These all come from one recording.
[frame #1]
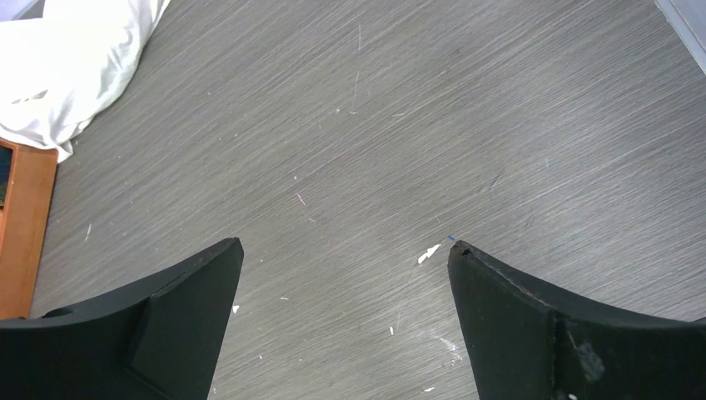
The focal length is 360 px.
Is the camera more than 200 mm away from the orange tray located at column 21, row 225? yes
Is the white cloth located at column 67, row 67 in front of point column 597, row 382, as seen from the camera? no
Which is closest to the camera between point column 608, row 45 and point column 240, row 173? point column 608, row 45
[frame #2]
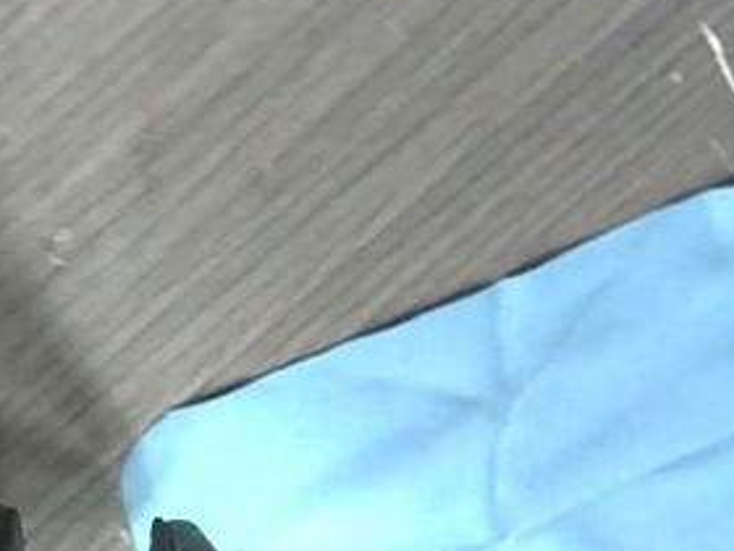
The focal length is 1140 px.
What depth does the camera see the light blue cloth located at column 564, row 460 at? roughly 200 mm
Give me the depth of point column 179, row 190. roughly 135 mm
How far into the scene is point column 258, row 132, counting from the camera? roughly 137 mm
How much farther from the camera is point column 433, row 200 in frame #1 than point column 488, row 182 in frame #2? 205 mm
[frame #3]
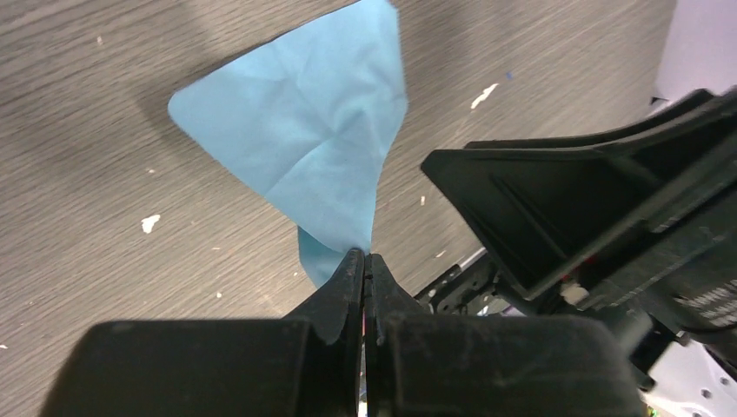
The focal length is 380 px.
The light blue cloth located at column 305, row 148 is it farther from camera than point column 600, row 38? no
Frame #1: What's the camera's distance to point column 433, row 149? roughly 365 mm
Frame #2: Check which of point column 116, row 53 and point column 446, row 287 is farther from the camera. point column 446, row 287
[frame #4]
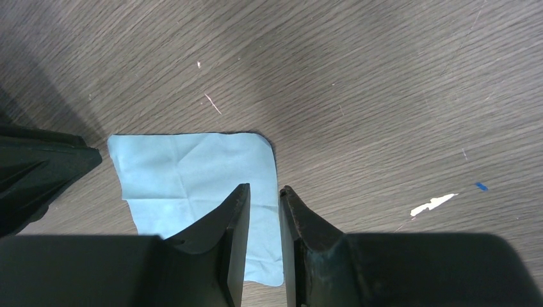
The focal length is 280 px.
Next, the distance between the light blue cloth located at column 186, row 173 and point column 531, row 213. roughly 217 mm
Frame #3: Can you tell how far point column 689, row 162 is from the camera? roughly 121 mm
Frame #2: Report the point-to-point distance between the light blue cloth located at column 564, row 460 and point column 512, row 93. roughly 71 mm
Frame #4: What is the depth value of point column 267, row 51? roughly 154 mm
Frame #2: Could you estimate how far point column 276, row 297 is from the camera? roughly 151 mm
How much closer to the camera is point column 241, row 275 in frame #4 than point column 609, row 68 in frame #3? 257 mm
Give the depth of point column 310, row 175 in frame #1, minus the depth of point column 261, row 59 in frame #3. 222 mm
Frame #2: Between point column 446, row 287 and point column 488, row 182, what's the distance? roughly 16 mm
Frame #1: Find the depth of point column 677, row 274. roughly 312 mm
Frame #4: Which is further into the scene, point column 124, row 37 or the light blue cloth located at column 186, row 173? the light blue cloth located at column 186, row 173
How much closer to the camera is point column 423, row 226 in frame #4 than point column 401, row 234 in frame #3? 119 mm
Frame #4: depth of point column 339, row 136 roughly 165 mm
